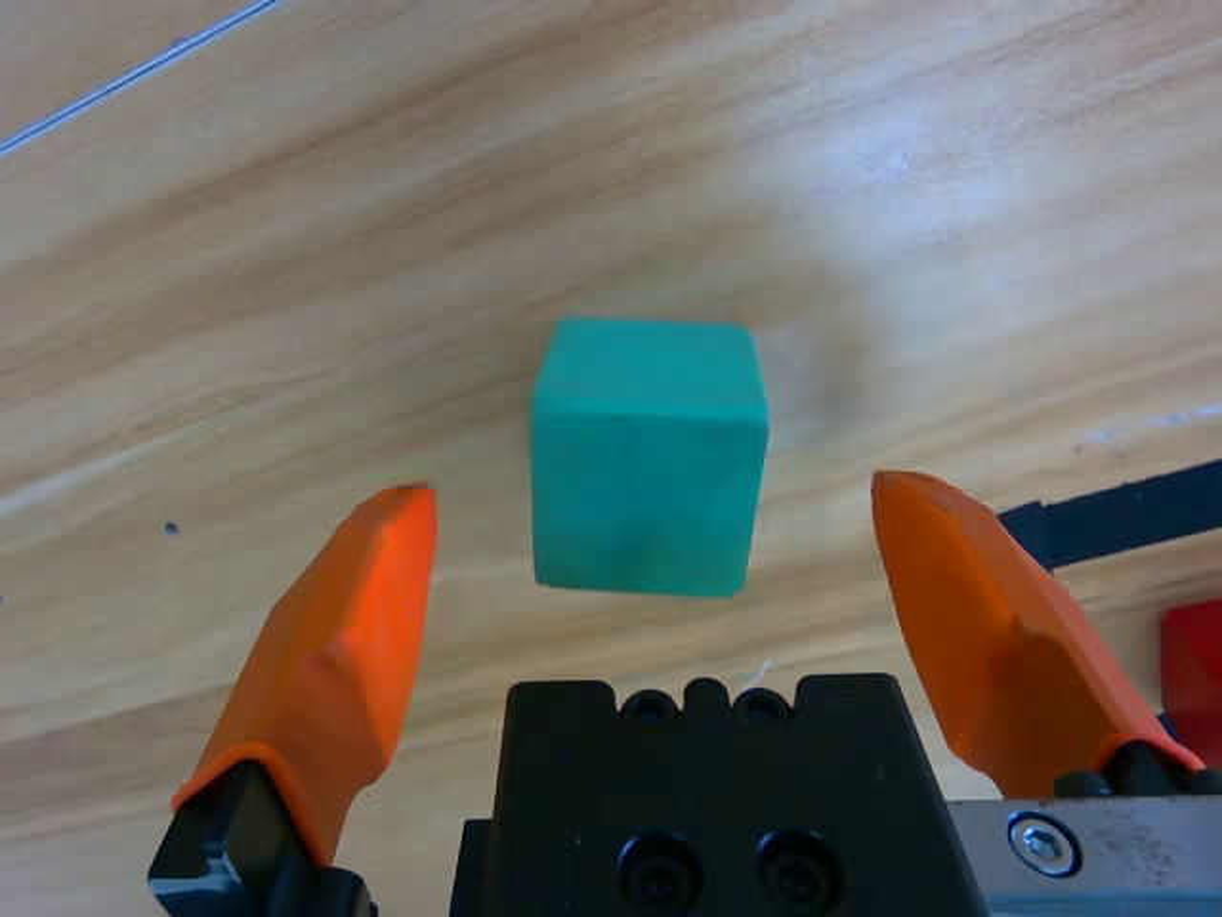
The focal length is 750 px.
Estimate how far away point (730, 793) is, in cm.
6.5
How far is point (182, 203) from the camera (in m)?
0.153
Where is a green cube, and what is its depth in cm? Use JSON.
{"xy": [648, 457], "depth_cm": 12.8}
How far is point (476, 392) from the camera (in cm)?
17.0
